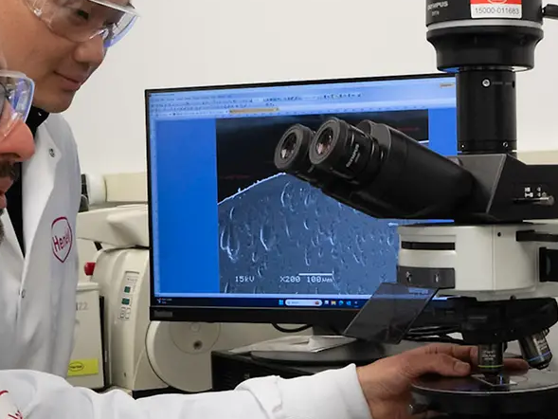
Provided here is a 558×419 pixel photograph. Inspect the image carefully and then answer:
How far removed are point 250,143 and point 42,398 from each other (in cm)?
59

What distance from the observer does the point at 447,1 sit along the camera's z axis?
46.6 inches

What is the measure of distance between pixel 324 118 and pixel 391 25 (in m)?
0.53

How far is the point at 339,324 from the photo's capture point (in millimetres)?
1788

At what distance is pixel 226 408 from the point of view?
1501 mm

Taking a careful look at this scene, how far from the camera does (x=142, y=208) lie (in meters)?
2.37

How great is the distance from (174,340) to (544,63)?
84cm

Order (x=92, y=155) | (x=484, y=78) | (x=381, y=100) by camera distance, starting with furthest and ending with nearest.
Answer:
(x=92, y=155) > (x=381, y=100) > (x=484, y=78)

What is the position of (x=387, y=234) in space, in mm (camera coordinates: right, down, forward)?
(172, 40, 1732)

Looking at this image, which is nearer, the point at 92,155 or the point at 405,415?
the point at 405,415

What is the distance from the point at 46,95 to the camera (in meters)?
1.67

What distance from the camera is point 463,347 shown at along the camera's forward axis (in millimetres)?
1445

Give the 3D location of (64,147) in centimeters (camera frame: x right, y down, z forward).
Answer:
(-33, -10, 187)

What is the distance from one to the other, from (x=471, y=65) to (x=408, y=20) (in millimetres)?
1027

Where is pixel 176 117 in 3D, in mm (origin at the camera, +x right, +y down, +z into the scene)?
(-170, -161, 1972)

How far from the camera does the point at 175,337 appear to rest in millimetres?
2082

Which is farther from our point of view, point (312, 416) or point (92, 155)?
point (92, 155)

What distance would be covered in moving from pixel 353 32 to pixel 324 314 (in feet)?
2.55

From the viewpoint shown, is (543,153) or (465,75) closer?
(465,75)

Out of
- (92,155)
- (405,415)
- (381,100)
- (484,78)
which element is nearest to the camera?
(484,78)

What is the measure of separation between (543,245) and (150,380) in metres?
1.12

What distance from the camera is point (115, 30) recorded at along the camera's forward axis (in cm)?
166

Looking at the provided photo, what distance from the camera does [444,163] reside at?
1135 millimetres
